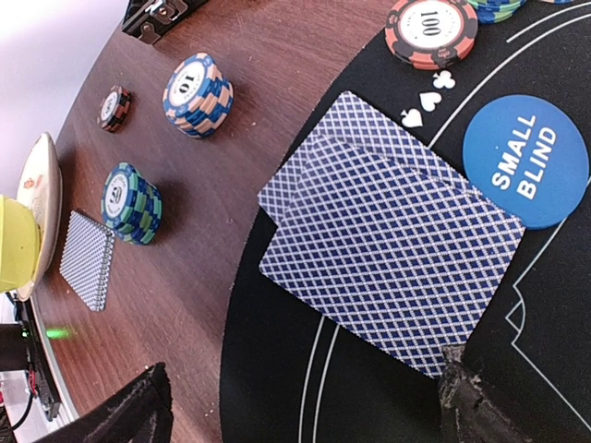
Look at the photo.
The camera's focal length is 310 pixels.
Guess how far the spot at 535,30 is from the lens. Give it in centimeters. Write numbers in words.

Nine centimetres.

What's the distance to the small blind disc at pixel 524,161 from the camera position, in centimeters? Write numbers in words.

Nine centimetres.

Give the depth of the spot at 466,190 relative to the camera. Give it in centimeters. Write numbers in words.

Ten centimetres.

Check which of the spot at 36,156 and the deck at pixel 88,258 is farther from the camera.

The spot at 36,156.

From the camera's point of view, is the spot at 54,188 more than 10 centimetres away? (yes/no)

Yes.

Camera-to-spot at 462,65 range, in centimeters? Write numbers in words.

Ten centimetres.

